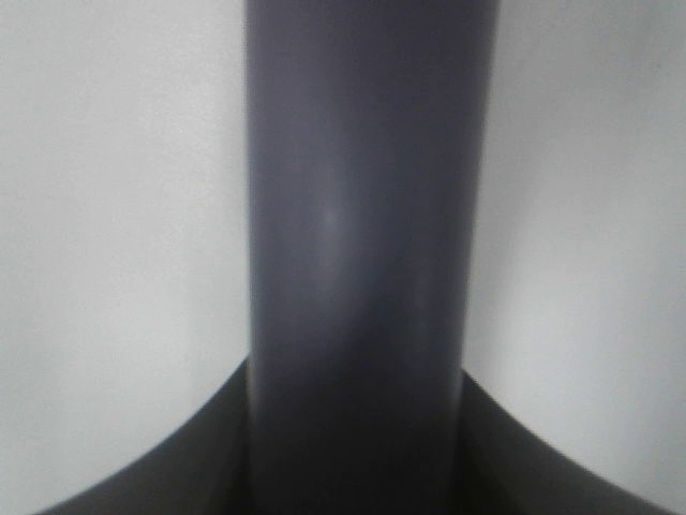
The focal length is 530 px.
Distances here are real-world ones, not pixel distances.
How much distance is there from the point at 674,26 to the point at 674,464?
6.49 inches

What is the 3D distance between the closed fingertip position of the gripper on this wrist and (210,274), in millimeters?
82

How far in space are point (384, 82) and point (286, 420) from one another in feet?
0.165

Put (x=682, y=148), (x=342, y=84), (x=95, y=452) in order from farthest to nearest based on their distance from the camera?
(x=95, y=452), (x=682, y=148), (x=342, y=84)

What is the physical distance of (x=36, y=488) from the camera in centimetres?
23.1

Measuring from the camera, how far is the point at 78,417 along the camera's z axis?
0.703 feet

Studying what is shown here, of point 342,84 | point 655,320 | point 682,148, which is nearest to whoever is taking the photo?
point 342,84

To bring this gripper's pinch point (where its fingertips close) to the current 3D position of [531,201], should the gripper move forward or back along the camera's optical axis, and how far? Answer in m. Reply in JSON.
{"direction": "forward", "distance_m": 0.050}

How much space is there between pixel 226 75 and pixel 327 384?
0.364 feet

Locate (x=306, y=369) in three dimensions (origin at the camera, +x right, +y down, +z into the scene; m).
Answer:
(-0.005, 0.019, 0.078)

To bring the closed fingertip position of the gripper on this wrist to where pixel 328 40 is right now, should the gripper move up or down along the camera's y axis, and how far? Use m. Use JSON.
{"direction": "up", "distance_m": 0.057}

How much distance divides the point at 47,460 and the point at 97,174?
0.131 m

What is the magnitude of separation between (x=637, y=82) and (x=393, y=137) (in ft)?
0.390

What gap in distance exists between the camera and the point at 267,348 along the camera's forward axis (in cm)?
8.2

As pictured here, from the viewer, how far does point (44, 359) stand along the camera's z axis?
0.203 metres

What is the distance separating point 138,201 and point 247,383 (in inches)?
4.02

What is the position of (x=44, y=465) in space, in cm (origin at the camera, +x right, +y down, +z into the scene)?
(-12.4, 9.4, 22.5)

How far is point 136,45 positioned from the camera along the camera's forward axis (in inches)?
6.15

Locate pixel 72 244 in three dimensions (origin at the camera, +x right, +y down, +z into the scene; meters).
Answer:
(-0.092, 0.002, 0.183)

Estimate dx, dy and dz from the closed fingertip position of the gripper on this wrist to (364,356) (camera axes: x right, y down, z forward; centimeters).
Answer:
(0.3, -1.5, -4.5)

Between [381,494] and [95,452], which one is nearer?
[381,494]

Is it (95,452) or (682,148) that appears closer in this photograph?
(682,148)

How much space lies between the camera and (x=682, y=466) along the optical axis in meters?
0.213

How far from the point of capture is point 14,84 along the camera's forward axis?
0.531ft

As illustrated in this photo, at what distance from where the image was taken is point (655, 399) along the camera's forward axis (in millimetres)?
200

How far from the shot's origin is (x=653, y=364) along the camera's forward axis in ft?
0.636
